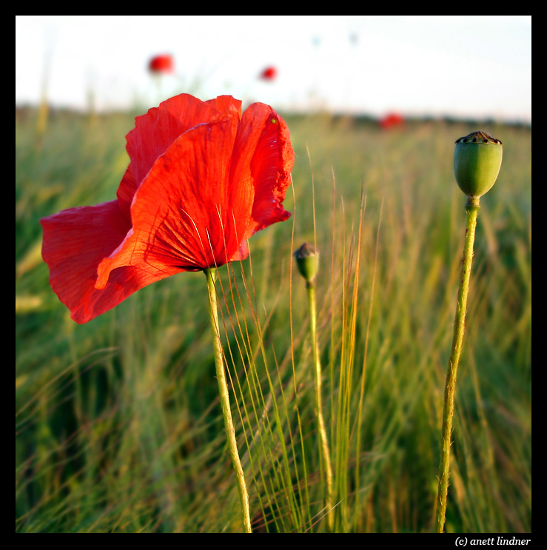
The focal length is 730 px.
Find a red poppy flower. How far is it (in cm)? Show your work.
Location: (174, 203)
Edges: (56, 292), (283, 121)
Apparent size = √((283 − 56)² + (292 − 121)²) = 284 px
Actual size ≈ 7.3 cm
Distance = focal length × actual size ÷ apparent size = 730 × 7.3 ÷ 284 = 18.8 cm
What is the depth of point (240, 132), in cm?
18.2
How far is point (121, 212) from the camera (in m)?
0.199
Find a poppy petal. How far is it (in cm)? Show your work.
Location: (183, 205)
Edges: (105, 286), (235, 109)
Apparent size = √((235 − 105)² + (286 − 109)²) = 220 px
Actual size ≈ 5.5 cm
Distance = focal length × actual size ÷ apparent size = 730 × 5.5 ÷ 220 = 18.2 cm
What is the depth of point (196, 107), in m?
0.186
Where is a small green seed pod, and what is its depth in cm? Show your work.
Location: (477, 163)
Edges: (471, 200), (481, 132)
Apparent size = √((481 − 471)² + (200 − 132)²) = 69 px
Actual size ≈ 1.7 cm
Distance = focal length × actual size ÷ apparent size = 730 × 1.7 ÷ 69 = 18.0 cm
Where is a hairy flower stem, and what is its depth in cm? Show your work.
Location: (453, 361)
Edges: (435, 530), (471, 198)
Apparent size = √((471 − 435)² + (530 − 198)²) = 334 px
Actual size ≈ 8.0 cm
Distance = focal length × actual size ÷ apparent size = 730 × 8.0 ÷ 334 = 17.5 cm
